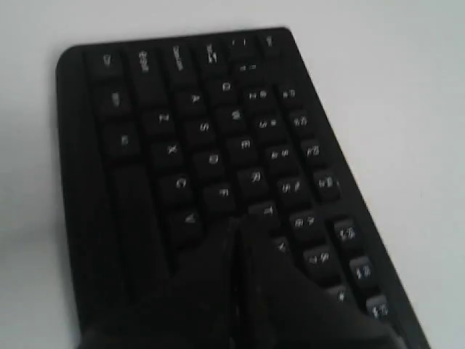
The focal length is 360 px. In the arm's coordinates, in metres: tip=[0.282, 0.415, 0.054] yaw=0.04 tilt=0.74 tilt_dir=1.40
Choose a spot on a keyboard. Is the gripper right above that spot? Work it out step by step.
Keyboard: pixel (187, 132)
Spot straight below the gripper: (209, 271)
Offset right in the picture ≈ -0.015 m
Offset up in the picture ≈ 0.067 m
Picture right, in the arm's axes = (cos(yaw), sin(yaw)) = (cos(0.04), sin(0.04)) = (0.999, 0.040)
Picture up, in the arm's axes = (-sin(yaw), cos(yaw)) = (-0.040, 0.999)
Move = offset right × picture right + offset up × picture up = -0.015 × (0.999, 0.040) + 0.067 × (-0.040, 0.999) = (-0.018, 0.066) m
New position = tip + move = (0.282, 0.415) + (-0.018, 0.066) = (0.264, 0.481) m
Length of the move = √((-0.018)² + 0.066²) = 0.068 m
Lined up (within 0.02 m)? 0.068 ≥ 0.02, so no
